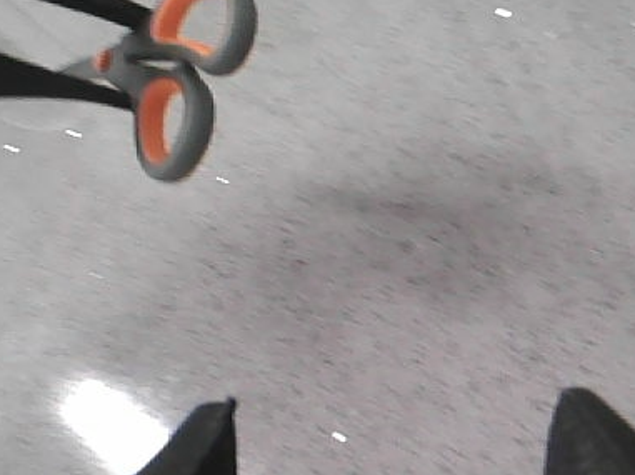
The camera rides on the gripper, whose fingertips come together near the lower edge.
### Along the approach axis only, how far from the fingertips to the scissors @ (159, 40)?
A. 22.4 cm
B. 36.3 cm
A.

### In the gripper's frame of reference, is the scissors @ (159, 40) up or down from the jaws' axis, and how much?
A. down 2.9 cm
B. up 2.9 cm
B.

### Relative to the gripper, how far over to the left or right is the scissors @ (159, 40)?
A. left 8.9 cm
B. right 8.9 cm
A.

